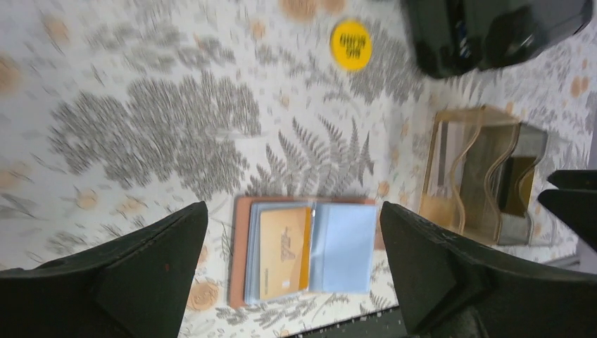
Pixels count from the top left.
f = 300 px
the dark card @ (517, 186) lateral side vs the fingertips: Right
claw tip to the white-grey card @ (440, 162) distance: 31.5cm
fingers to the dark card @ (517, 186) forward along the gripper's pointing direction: 18.1cm
